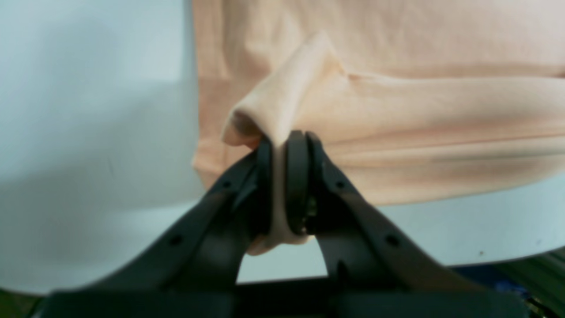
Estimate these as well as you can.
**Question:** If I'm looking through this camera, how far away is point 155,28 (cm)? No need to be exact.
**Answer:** 18 centimetres

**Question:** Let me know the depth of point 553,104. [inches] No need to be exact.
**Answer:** 7 inches

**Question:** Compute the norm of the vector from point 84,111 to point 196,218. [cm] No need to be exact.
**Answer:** 18 centimetres

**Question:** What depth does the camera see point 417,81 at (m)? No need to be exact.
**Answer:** 0.17 metres

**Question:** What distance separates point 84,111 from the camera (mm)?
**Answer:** 184 millimetres

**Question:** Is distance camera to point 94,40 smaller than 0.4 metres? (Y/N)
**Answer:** Y

